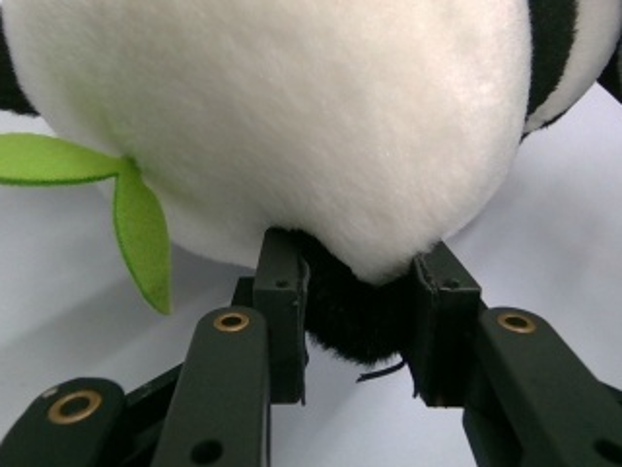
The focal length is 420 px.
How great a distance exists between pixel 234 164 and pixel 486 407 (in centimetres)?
6.8

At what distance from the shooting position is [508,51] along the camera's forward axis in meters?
0.10

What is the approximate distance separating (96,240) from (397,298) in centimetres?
10.7

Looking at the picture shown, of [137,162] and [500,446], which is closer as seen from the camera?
[500,446]

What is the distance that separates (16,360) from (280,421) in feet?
0.26

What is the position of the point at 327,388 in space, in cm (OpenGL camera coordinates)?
(0.6, -5.5, -14.9)

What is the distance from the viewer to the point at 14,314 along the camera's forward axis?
122mm

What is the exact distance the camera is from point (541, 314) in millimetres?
214

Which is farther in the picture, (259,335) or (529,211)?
(529,211)

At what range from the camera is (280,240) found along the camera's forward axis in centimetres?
9.1

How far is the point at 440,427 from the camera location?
0.521 feet

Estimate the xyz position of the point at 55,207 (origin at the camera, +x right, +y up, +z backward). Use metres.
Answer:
(-0.087, 0.009, -0.143)

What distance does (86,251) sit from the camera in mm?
140

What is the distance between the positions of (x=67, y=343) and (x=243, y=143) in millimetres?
83

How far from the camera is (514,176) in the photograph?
0.27 metres

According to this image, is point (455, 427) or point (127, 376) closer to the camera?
point (127, 376)

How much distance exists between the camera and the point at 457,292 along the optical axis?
7.0 cm

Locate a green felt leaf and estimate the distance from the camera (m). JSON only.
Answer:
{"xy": [127, 199], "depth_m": 0.094}
